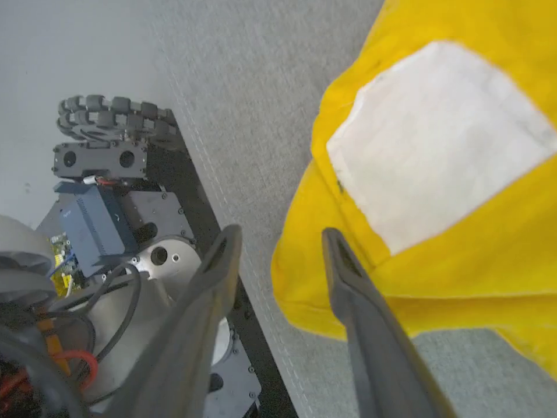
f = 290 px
Question: If you stretched a string from the spot at pixel (293, 81) straight to the spot at pixel (312, 98), how long would it be in millimetres?
Answer: 15mm

Question: What's the z-distance of the spot at pixel (312, 98) from the camera in millimetres?
Answer: 156mm

Question: Tell me the distance from the camera to the spot at pixel (320, 23). Give it in millimetres.
Answer: 153mm

Question: Find the depth of the spot at pixel (294, 127). Give it in millimetres.
Answer: 160mm

Question: At what distance from the camera does the spot at pixel (334, 30) appear in millimetres?
Answer: 151mm

Question: The spot at pixel (318, 78) from the spot at pixel (320, 23), distance in millimetres?
Answer: 30mm

Question: Tell me how far into the scene the spot at pixel (293, 81) sits, measured from the camera. Give it in millimetres.
Answer: 160mm

